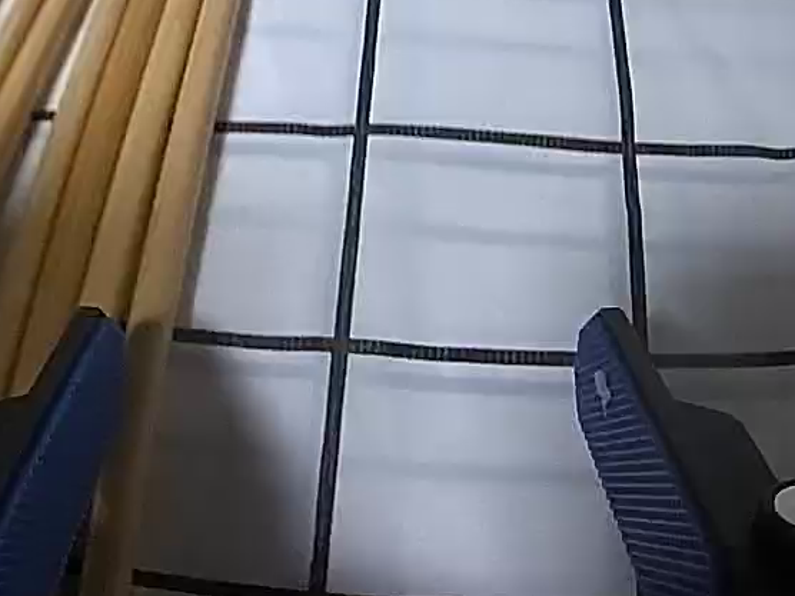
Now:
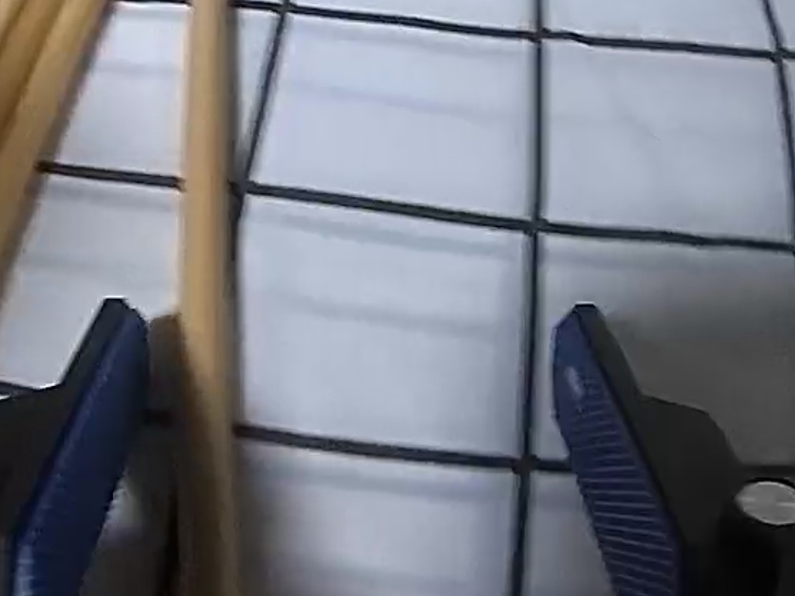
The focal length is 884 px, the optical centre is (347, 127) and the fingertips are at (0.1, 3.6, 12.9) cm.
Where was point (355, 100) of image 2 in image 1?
[450, 44]
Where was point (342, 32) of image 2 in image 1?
out of view
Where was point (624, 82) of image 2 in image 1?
[693, 14]
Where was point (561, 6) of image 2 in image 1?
out of view
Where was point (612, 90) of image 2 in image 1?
[683, 22]
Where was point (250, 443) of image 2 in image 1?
[384, 359]
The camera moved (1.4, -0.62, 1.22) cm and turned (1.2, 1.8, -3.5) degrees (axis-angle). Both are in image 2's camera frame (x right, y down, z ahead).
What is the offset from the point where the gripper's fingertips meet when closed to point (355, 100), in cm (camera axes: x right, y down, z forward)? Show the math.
Match in image 1: (450, 44)
Lens distortion: small
Corrected for the turn = (450, 44) rotated by (-1.2, -1.8, 3.5) degrees = (426, 68)
Shift in x = 426 − 355 = 71 px
Pixels from centre = 426 − 347 = 79 px
Depth = (focal length × move right − pixels from centre × move ahead) / shift = (884 × 1.4 − 79 × 1.22) / 71 = (1237.6 − 96.38) / 71 = 1141.22 / 71 = 16.1 cm
Right of the camera = (x − centre x) × depth / focal length = (355 − 347) × 16.1 / 884 = 0.1 cm
Down from the camera = (y − centre y) × depth / focal length = (100 − 127) × 16.1 / 884 = -0.5 cm
Offset = (right, down, depth) − fingertips = (0.1, -0.5, 16.1) − (0.1, 3.6, 12.9) = (0.0, -4.1, 3.2) cm
Between the fingers? no
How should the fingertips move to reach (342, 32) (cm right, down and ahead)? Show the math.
Match in image 1: out of view, so can't triangulate
Estimated depth ≈ 16.1 cm
Right of the camera = (x − centre x) × depth / focal length = (342 − 347) × 16.1 / 884 = -0.1 cm
Down from the camera = (y − centre y) × depth / focal length = (32 − 127) × 16.1 / 884 = -1.7 cm
Offset = (right, down, depth) − fingertips = (-0.1, -1.7, 16.1) − (0.1, 3.6, 12.9) = (-0.2, -5.3, 3.2) cm
Between the fingers? no
